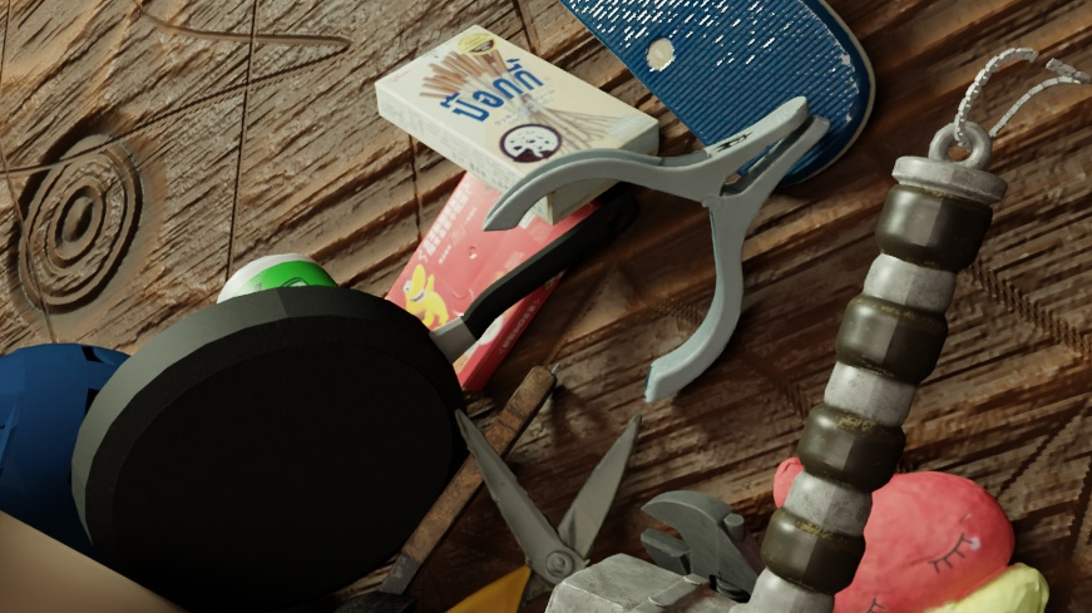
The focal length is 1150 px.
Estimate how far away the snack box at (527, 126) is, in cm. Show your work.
Endpoints: (402, 66), (613, 184)
Actual size ≈ 13.5 cm
Apparent size = sqrt((613 - 402)^2 + (184 - 66)^2) = 242 px
Depth = focal length * actual size / apparent size = 1150 * 13.5 / 242 = 64.2 cm
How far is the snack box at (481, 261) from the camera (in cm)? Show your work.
Endpoints: (591, 203), (469, 390)
Actual size ≈ 13.3 cm
Apparent size = sqrt((591 - 469)^2 + (390 - 203)^2) = 223 px
Depth = focal length * actual size / apparent size = 1150 * 13.3 / 223 = 68.6 cm
